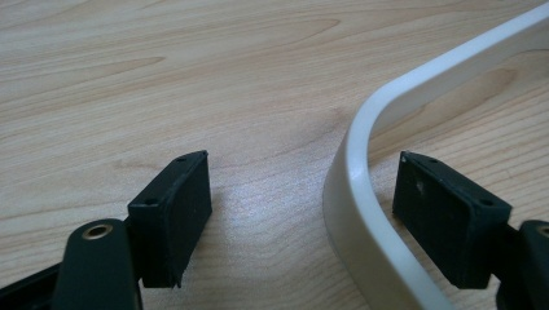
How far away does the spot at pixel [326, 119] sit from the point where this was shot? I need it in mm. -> 125
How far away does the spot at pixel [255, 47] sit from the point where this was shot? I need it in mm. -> 148
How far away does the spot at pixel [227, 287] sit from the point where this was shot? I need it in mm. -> 91
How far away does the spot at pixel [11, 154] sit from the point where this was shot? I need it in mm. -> 115
